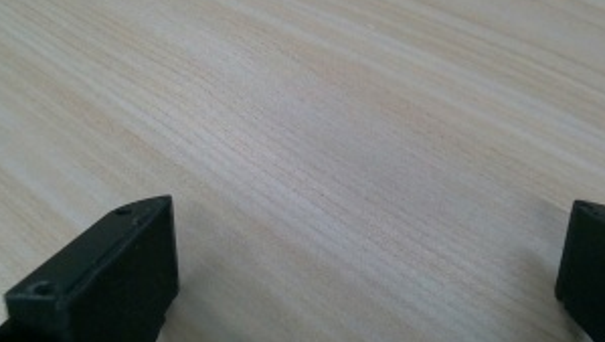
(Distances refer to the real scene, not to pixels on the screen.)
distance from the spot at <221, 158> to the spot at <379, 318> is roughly 0.057m
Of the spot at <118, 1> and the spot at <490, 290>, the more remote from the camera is the spot at <118, 1>.
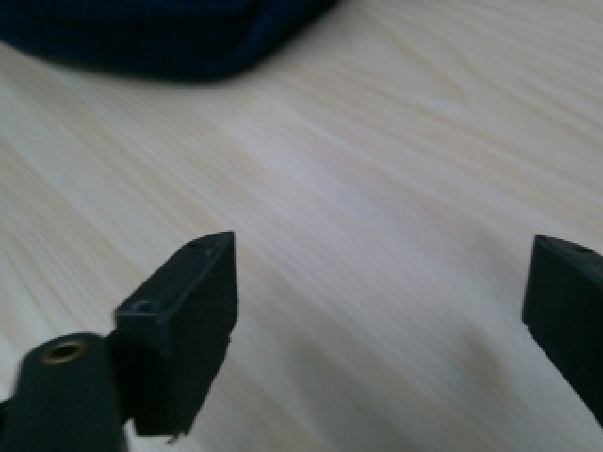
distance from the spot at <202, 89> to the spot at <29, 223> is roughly 0.084m
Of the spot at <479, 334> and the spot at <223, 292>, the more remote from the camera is the spot at <479, 334>.
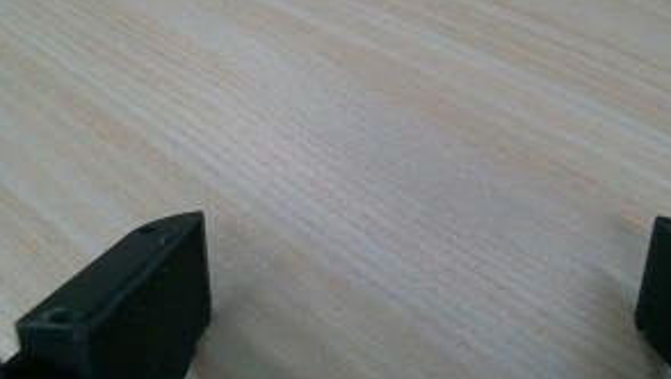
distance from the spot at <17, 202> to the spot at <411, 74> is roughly 0.100m
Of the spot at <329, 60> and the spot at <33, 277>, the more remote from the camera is the spot at <329, 60>.
